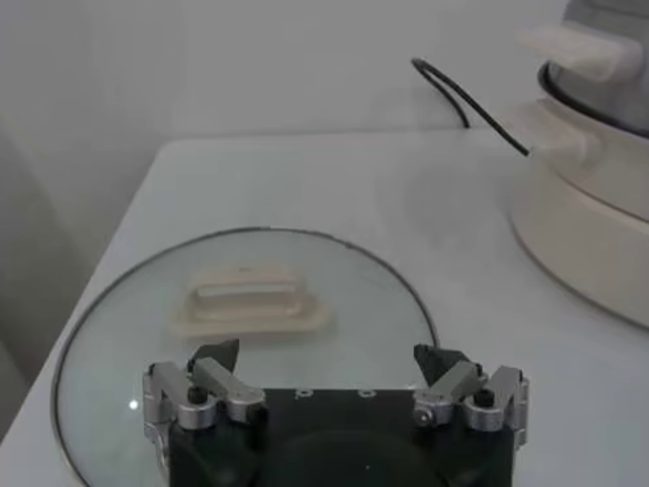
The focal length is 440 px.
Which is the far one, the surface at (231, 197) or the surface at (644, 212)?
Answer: surface at (231, 197)
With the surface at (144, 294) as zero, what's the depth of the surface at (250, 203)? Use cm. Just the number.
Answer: 13.1
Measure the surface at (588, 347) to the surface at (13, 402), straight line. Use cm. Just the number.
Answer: 84.0
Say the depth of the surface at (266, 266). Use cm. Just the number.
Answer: 31.4
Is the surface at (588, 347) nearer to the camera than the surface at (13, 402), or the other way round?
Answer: surface at (588, 347)
